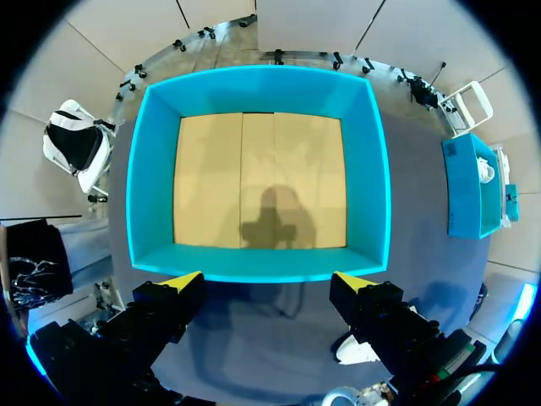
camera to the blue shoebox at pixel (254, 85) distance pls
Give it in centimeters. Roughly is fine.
24cm
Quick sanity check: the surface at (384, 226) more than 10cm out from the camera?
yep
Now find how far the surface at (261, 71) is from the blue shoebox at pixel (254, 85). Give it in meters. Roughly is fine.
0.04m
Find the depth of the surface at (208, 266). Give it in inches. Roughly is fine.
9in
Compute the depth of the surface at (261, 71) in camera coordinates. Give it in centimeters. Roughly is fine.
21cm
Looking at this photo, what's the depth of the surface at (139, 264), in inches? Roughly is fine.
8in
